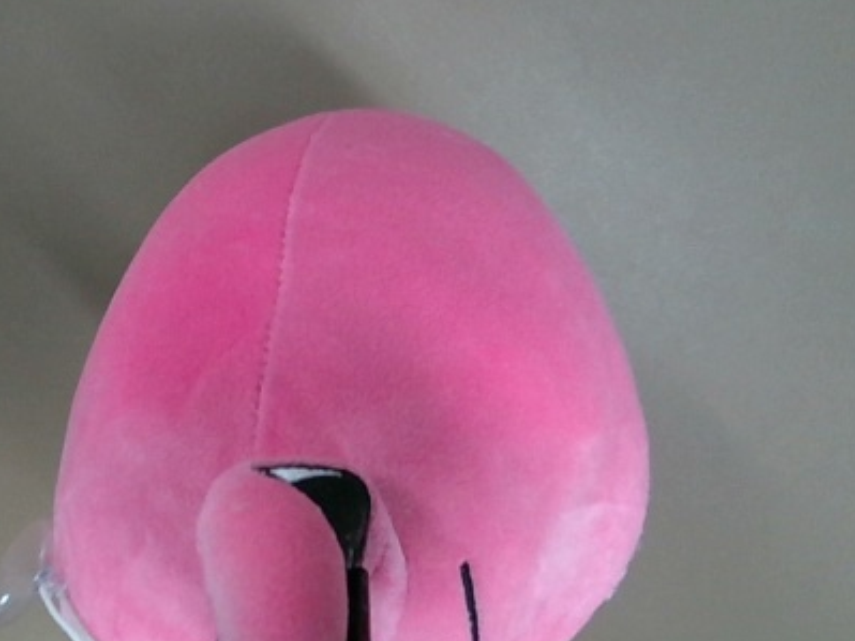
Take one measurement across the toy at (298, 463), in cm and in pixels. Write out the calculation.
True span ≈ 18.6 cm
Edge pixels: (63, 615), (588, 278)
Span in pixels = √((588 − 63)² + (615 − 278)²) = 624 px
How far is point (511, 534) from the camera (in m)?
0.18
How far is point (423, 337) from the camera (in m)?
0.19
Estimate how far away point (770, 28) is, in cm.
39.9
